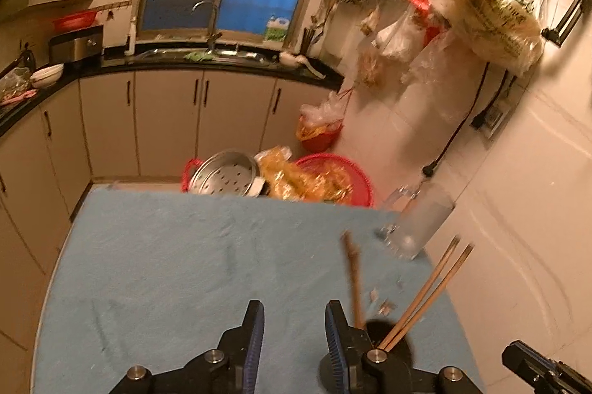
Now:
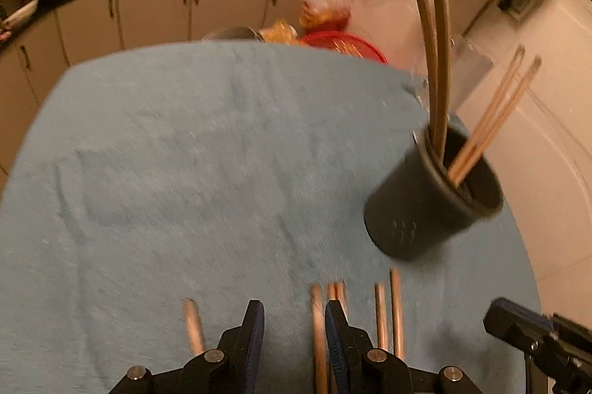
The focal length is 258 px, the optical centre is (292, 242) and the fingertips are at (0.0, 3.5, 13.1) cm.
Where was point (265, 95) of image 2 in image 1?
[253, 267]
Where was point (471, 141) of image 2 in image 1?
[398, 325]
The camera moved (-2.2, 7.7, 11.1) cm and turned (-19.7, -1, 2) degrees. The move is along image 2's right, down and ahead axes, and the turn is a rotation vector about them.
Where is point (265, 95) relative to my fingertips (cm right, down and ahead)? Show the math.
Same point in image 1: (253, 267)
Lens distortion: too large to triangulate
Depth ≈ 25.9 cm
Right of the camera ≈ -3.1 cm
Down from the camera ≈ -16.8 cm
From the fingertips = (right, down, depth) − fingertips = (-3.1, -16.8, 25.9) − (0.0, 3.5, 13.1) = (-3.1, -20.3, 12.8) cm
Between the fingers? no
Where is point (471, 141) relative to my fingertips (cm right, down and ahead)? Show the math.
Same point in image 1: (398, 325)
Lens distortion: too large to triangulate
Depth ≈ 15.2 cm
Right of the camera ≈ 13.8 cm
Down from the camera ≈ -7.8 cm
From the fingertips = (right, down, depth) − fingertips = (13.8, -7.8, 15.2) − (0.0, 3.5, 13.1) = (13.8, -11.3, 2.1) cm
Between the fingers? no
